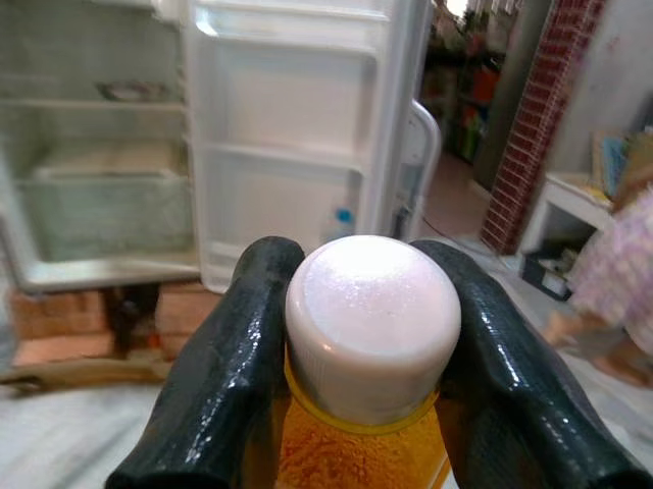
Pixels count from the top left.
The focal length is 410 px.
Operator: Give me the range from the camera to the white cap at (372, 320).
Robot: 63 millimeters.
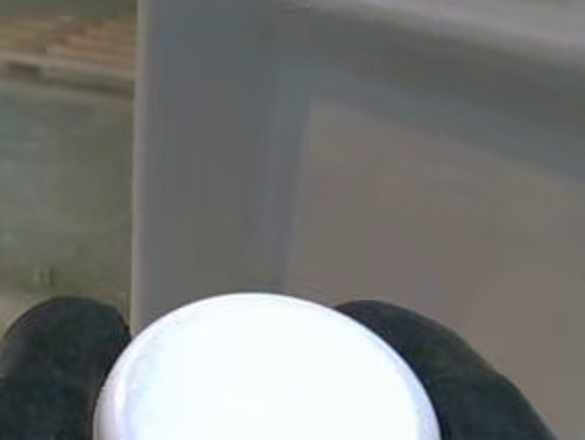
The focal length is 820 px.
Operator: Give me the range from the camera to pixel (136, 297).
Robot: 465 millimeters.
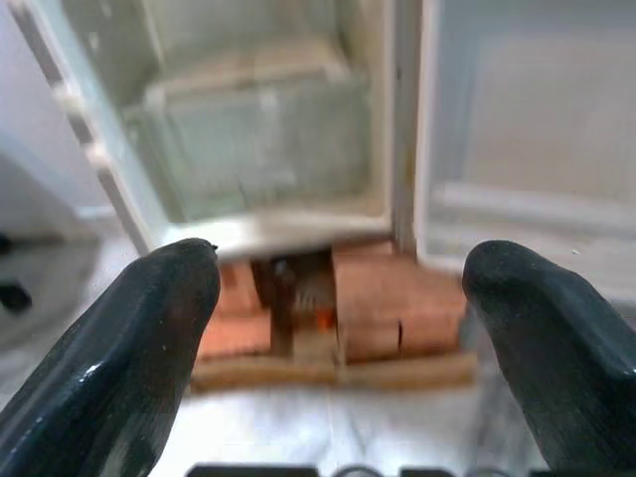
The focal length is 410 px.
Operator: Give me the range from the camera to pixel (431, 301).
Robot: 639 millimeters.
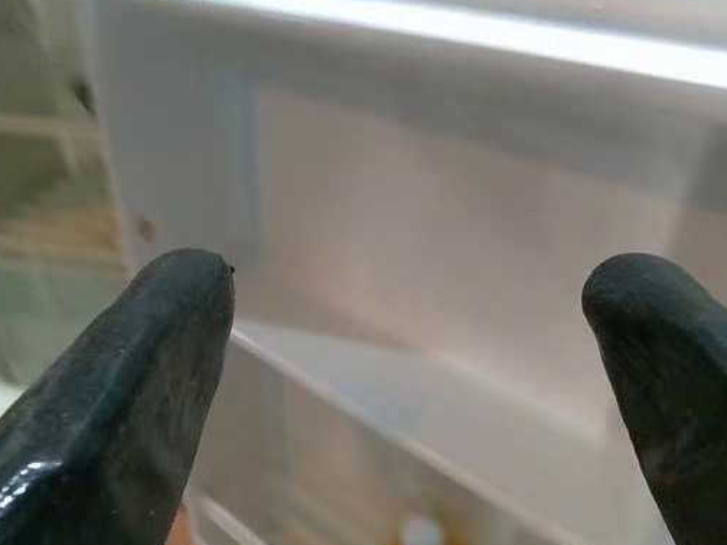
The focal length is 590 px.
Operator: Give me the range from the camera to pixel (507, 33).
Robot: 189 millimeters.
